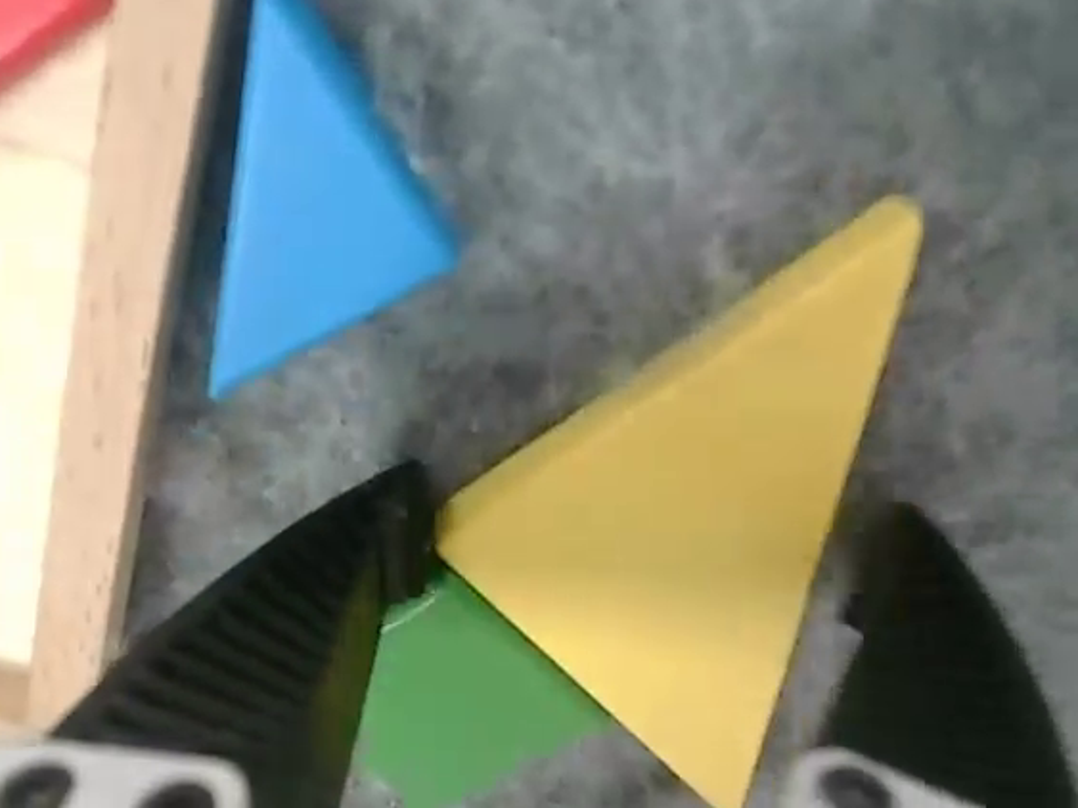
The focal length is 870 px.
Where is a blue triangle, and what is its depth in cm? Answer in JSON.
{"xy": [303, 205], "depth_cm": 8.9}
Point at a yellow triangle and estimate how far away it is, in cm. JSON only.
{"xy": [696, 502], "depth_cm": 10.7}
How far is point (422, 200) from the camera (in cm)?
9.0
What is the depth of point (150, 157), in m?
0.088
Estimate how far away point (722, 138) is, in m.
0.095
